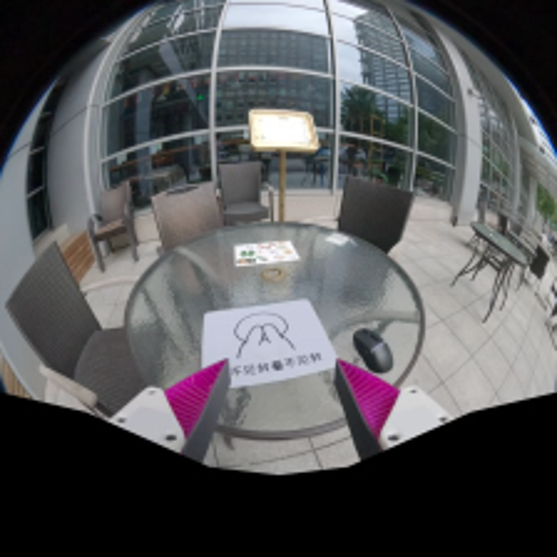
- Say the depth of the point at (215, 142). Answer in cm. Just the number.
= 239.6
- Say the depth of the point at (162, 324). Answer in cm. Just the number.
= 47.6
- Say the depth of the point at (274, 299). Answer in cm. Just the number.
= 55.7
- Say the depth of the point at (140, 185). Answer in cm. Just the number.
= 255.3
- Say the depth of the point at (162, 297). Answer in cm. Just the number.
= 56.3
- Say the depth of the point at (317, 446). Answer in cm. Just the number.
= 79.6
- Estimate the true distance between the point at (162, 324) and the point at (215, 142). Answer in cm. Just the number.
= 276.1
